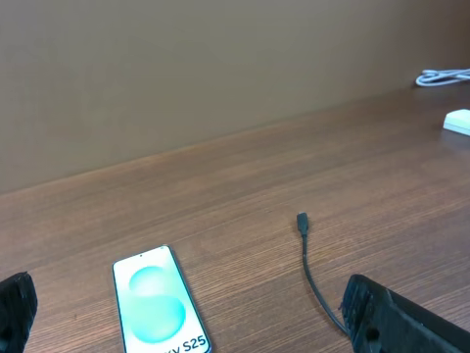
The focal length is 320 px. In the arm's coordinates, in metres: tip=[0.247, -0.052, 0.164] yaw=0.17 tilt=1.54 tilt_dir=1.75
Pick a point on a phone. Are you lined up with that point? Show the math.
Phone: at (160, 319)
Where the gripper would land if lowered vertically: below the image
Offset right in the image ~ -0.056 m
Offset up in the image ~ 0.125 m
Image right, in the arm's axes = (cos(yaw), sin(yaw)) = (cos(0.17), sin(0.17)) = (0.986, 0.169)
Image up, in the arm's axes = (-sin(yaw), cos(yaw)) = (-0.169, 0.986)
Move = offset right * image right + offset up * image up = -0.056 * (0.986, 0.169) + 0.125 * (-0.169, 0.986) = (-0.076, 0.114) m
Goal = tip + move = (0.247, -0.052) + (-0.076, 0.114) = (0.171, 0.062) m
Length of the move = sqrt((-0.076)**2 + 0.114**2) = 0.137 m
Lined up (within 0.02 m)? 0.137 >= 0.02, so no
